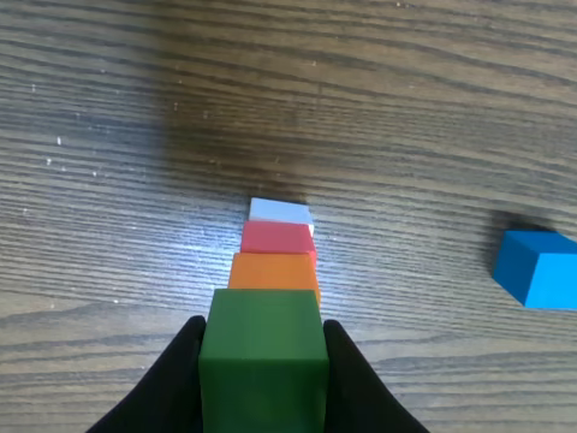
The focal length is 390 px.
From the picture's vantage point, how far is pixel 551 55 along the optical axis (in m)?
0.170

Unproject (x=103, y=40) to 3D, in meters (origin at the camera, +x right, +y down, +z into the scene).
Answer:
(-0.076, -0.072, 0.156)

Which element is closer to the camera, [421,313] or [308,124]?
[308,124]

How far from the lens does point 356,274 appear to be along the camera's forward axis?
19.6cm

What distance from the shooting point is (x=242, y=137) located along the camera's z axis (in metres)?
0.172

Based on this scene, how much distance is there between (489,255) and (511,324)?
0.043m

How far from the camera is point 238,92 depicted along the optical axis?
16.6cm

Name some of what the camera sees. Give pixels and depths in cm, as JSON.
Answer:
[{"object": "blue cube", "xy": [547, 267], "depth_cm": 17.0}, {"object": "orange cube", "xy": [275, 273], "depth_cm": 11.9}, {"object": "pale cube", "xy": [280, 211], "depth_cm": 16.9}, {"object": "red cube", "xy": [279, 238], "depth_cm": 14.2}, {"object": "green cube", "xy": [263, 354], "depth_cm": 7.7}]

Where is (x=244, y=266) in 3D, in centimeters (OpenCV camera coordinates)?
(-1.4, 1.6, 12.2)

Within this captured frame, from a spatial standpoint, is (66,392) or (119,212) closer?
(119,212)

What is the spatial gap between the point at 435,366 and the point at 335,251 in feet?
0.290

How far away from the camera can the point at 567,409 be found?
0.757ft

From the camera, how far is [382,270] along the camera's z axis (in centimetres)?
19.6

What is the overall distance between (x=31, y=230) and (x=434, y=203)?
7.47 inches

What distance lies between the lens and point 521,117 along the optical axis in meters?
0.177

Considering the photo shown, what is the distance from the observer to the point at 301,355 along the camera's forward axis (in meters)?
0.077

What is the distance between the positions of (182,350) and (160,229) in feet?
0.385

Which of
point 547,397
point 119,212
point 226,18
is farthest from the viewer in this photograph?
point 547,397
